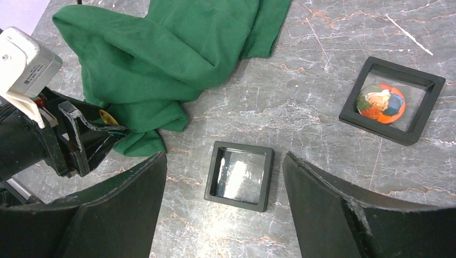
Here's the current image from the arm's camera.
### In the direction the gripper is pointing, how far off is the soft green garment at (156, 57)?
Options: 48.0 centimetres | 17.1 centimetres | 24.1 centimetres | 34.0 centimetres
17.1 centimetres

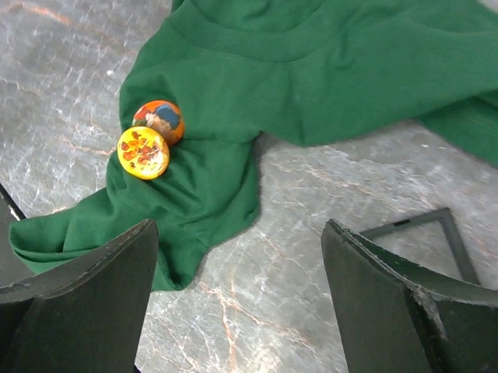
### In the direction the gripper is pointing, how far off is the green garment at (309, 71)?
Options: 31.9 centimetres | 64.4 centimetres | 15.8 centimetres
15.8 centimetres

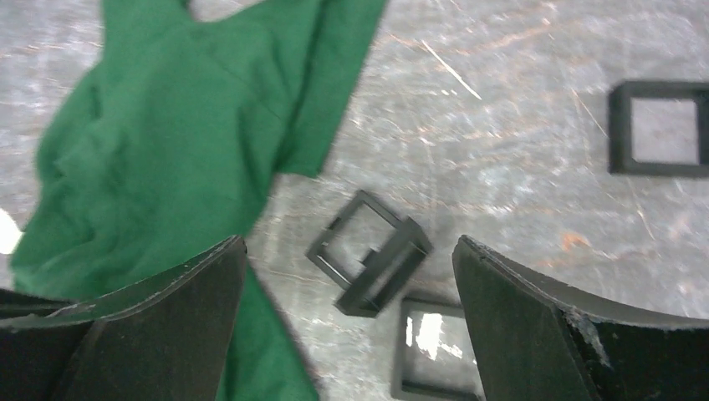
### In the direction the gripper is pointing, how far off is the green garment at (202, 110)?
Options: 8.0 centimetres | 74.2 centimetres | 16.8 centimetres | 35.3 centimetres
16.8 centimetres

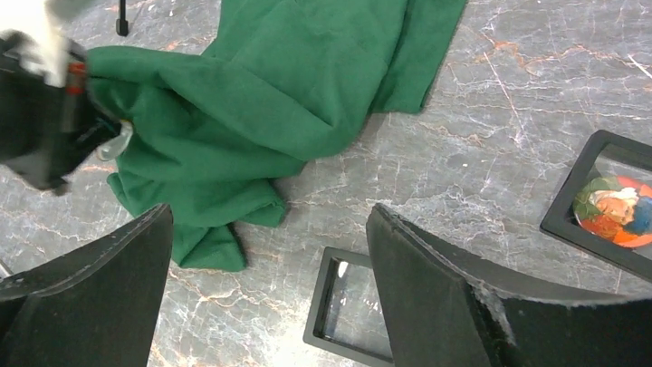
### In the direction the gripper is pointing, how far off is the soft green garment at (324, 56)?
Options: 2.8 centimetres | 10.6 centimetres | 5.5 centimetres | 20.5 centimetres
20.5 centimetres

